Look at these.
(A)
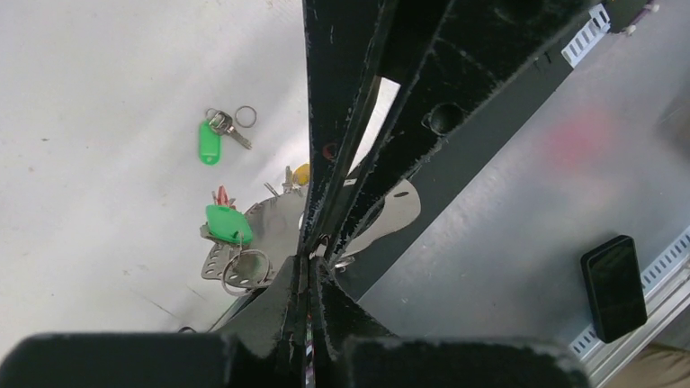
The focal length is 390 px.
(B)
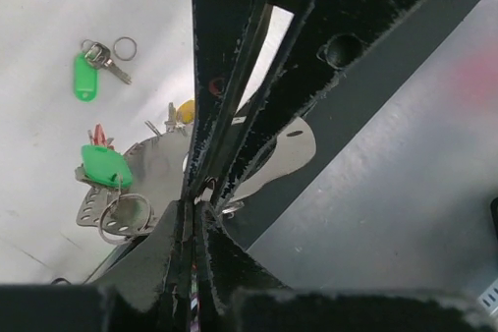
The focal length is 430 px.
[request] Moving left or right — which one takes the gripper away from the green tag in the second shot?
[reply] right
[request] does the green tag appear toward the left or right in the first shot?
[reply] left
